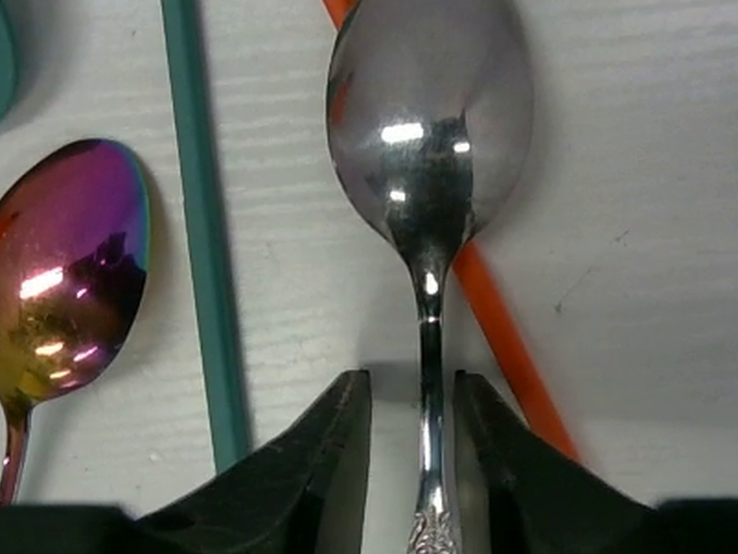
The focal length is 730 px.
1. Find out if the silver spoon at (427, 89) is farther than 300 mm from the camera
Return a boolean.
false
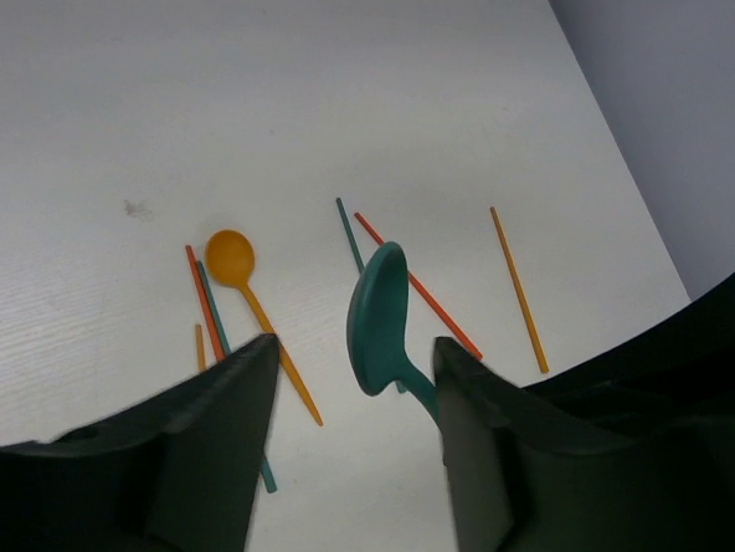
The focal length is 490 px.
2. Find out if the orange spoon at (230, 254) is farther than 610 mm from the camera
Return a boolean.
false
